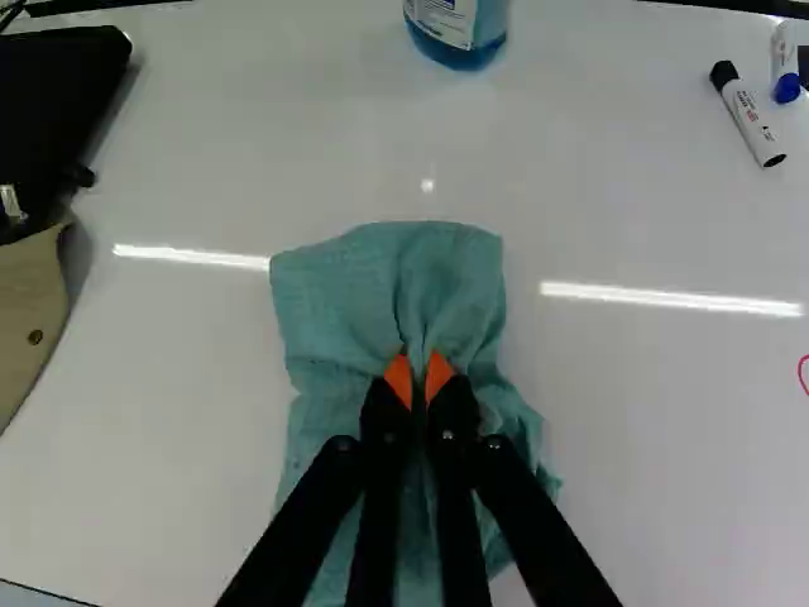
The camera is 22 centimetres above the table.
